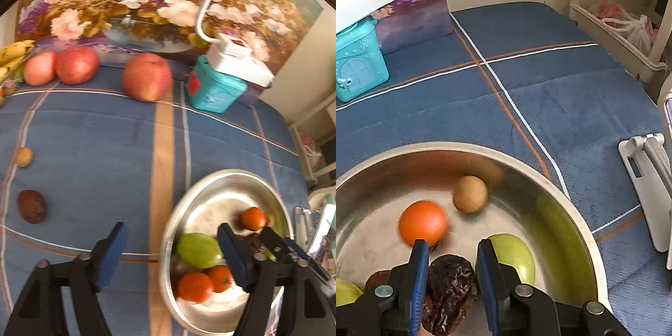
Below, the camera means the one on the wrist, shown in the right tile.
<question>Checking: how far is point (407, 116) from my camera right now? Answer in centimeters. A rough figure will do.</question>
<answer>22</answer>
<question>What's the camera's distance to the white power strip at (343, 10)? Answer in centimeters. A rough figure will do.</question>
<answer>16</answer>
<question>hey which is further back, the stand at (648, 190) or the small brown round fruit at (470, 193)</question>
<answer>stand</answer>
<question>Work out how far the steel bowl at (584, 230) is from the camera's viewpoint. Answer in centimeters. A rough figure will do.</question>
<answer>14</answer>
